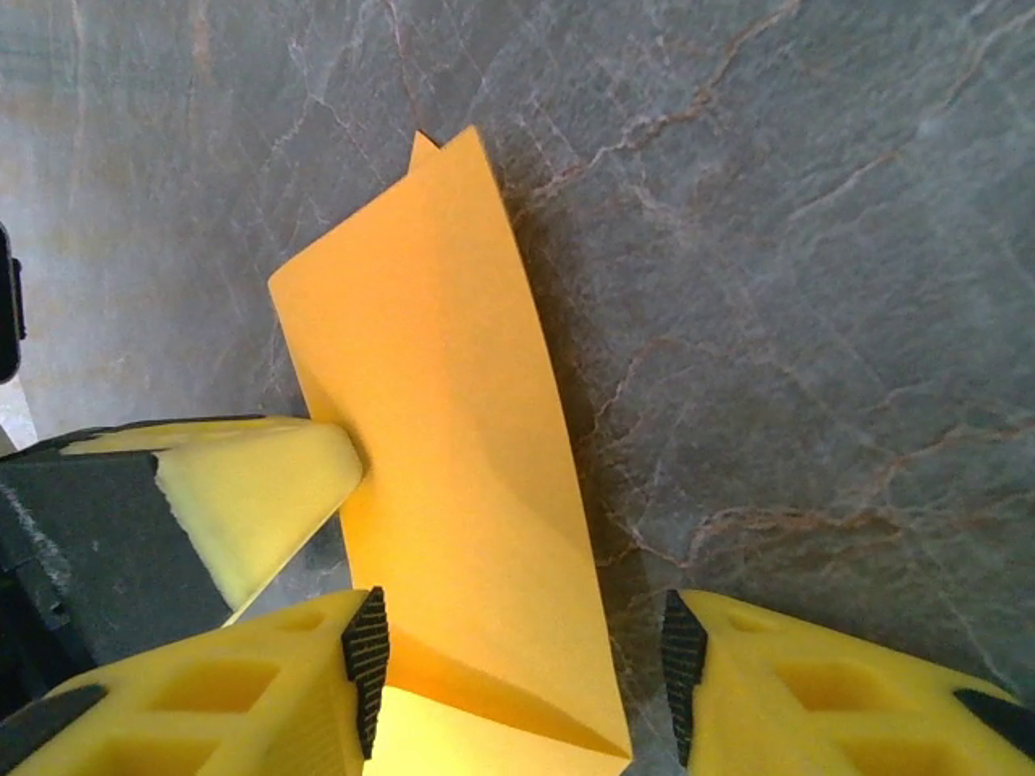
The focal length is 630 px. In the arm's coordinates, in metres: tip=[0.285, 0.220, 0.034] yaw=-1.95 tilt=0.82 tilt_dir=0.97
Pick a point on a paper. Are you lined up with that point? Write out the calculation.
Paper: pixel (408, 311)
Where the gripper would land, going straight down: (597, 576)
Error right in the image ≈ -0.046 m
Error up in the image ≈ 0.039 m
Image right, in the arm's axes = (cos(yaw), sin(yaw)) = (cos(-1.95), sin(-1.95)) = (-0.370, -0.929)
Image up, in the arm's axes = (-sin(yaw), cos(yaw)) = (0.929, -0.370)
Move = error right * image right + error up * image up = -0.046 * (-0.370, -0.929) + 0.039 * (0.929, -0.370) = (0.053, 0.028) m
Goal = tip + move = (0.285, 0.220) + (0.053, 0.028) = (0.338, 0.248) m
Length of the move = sqrt(0.053^2 + 0.028^2) = 0.060 m
Lined up (within 0.02 m)? 0.060 >= 0.02, so no
